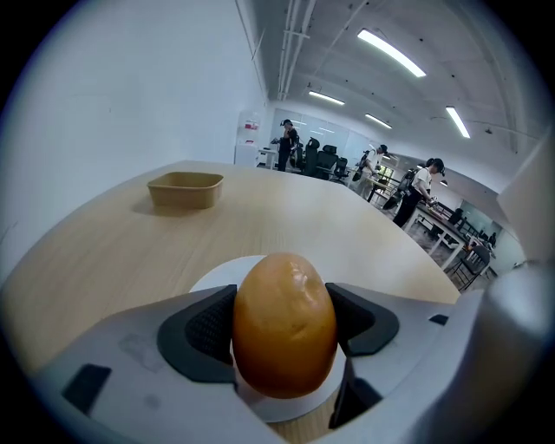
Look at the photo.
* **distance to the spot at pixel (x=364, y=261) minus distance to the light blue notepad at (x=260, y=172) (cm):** No light blue notepad visible.
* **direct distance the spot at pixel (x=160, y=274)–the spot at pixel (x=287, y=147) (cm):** 312.8
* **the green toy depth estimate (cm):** No green toy in this image.
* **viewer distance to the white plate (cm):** 12.4
